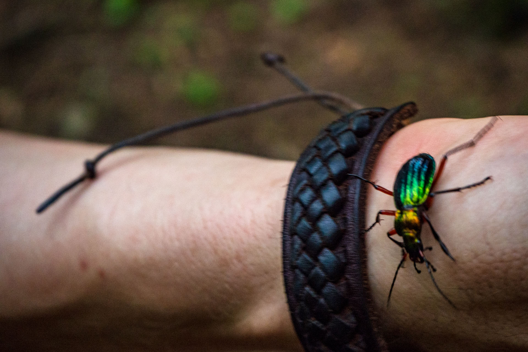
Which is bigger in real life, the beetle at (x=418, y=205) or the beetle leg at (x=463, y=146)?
the beetle
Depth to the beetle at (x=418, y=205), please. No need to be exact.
approx. 132 millimetres
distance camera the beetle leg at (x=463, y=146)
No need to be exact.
approx. 136 millimetres
